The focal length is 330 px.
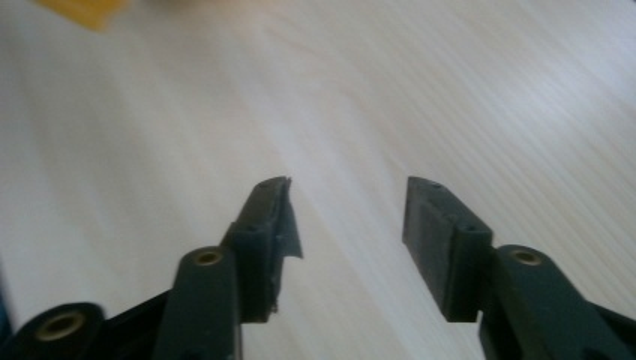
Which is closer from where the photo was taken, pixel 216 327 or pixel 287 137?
pixel 216 327

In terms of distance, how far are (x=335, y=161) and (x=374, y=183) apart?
0.034 metres

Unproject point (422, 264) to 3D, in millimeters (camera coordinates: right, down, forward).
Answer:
(29, 23, 89)

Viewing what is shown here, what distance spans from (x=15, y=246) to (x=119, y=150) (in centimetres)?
8.7

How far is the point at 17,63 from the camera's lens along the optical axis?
25.9 centimetres

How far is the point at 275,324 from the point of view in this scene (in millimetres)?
207

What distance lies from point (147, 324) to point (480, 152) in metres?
0.261

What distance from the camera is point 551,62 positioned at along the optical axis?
29.8cm

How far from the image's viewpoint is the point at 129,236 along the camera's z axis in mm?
220

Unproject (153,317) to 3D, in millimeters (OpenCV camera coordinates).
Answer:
(-33, 28, 65)

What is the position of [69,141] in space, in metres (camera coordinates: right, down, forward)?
(-0.184, -0.028, 0.240)

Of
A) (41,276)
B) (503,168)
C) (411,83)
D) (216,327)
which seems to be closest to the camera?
(216,327)

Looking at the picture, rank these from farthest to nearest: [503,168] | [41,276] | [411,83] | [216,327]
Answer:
[411,83]
[503,168]
[41,276]
[216,327]

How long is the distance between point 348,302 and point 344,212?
0.200 ft

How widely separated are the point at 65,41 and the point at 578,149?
0.435 m

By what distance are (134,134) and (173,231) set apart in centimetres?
8.3

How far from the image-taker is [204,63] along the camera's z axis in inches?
10.65

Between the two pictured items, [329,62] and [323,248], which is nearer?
[323,248]

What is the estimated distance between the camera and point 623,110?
28.5 centimetres

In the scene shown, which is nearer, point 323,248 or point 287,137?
point 323,248

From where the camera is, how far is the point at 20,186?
22.6 centimetres

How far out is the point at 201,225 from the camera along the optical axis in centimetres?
22.5

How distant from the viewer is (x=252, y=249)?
0.073 meters
